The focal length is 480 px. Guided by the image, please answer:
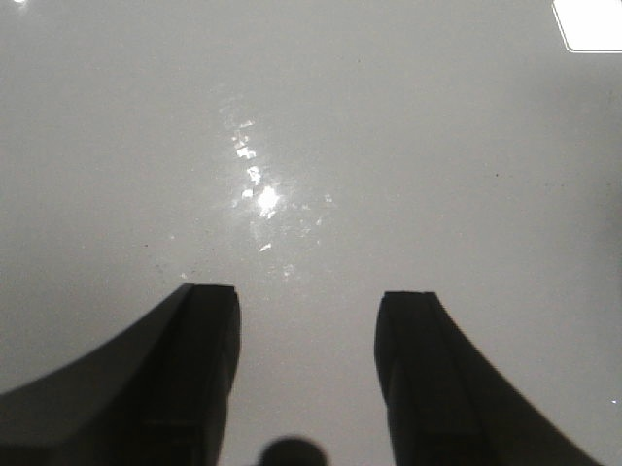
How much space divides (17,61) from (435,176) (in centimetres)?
33.1

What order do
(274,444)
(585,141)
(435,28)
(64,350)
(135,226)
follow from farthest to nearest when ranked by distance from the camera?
1. (435,28)
2. (585,141)
3. (135,226)
4. (64,350)
5. (274,444)

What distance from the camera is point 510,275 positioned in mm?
293

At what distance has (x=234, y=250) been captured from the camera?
29.9 cm

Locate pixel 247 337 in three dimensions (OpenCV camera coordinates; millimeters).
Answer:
(-37, 72, 274)

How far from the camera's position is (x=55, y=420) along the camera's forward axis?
65 millimetres

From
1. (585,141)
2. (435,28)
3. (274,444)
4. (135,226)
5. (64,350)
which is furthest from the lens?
(435,28)

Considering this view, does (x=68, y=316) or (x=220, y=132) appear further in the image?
(x=220, y=132)

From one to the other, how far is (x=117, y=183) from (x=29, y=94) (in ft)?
0.36

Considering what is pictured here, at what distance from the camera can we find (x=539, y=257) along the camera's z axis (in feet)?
0.98

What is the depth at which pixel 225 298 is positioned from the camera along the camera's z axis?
11.1cm

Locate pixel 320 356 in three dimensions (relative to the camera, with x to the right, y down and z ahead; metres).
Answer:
(0.005, 0.082, 0.269)

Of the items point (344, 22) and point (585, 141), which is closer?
point (585, 141)

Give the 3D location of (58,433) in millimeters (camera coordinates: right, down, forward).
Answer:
(-33, 29, 62)

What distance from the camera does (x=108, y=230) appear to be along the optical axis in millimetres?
306

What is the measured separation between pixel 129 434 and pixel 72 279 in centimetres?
24.6

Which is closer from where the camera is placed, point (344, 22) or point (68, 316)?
point (68, 316)

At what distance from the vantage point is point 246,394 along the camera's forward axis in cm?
26.0

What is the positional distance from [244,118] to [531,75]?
22.1 cm

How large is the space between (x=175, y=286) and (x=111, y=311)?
38mm

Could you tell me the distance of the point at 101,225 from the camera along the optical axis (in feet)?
1.01

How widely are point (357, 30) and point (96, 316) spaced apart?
0.29 m

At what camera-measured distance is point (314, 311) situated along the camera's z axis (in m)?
0.28
